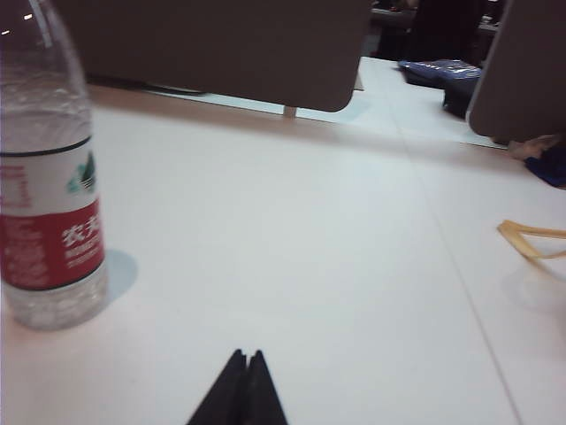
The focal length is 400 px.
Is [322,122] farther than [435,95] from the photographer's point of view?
No

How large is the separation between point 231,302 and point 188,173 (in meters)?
0.223

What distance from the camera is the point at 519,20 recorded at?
0.595 m

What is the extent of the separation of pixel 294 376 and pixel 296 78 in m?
0.520

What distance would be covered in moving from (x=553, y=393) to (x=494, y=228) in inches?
8.79

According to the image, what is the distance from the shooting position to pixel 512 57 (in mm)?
624

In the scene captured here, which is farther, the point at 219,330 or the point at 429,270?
the point at 429,270

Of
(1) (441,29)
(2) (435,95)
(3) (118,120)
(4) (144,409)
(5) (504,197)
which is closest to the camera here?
(4) (144,409)

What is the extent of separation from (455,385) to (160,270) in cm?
23.8

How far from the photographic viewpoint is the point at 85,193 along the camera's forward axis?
242 millimetres

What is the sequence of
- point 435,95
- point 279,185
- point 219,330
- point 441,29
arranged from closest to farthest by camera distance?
1. point 219,330
2. point 279,185
3. point 435,95
4. point 441,29

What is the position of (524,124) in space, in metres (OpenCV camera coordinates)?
(0.396, -0.145, 0.677)

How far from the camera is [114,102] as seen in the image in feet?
2.167

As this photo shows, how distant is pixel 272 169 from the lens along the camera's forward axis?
0.526 meters

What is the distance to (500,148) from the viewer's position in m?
0.723

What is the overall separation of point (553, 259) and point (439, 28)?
2.807 m

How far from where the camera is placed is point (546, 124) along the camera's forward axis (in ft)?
2.204

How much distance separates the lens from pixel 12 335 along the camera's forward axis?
0.264m

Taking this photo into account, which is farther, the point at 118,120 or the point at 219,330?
the point at 118,120

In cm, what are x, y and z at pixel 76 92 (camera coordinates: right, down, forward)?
(-11.2, -6.3, 21.5)

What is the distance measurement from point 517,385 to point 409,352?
7.6 cm

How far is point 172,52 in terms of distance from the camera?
666 millimetres

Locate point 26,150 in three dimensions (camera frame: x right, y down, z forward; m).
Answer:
(-0.135, -0.031, 0.208)
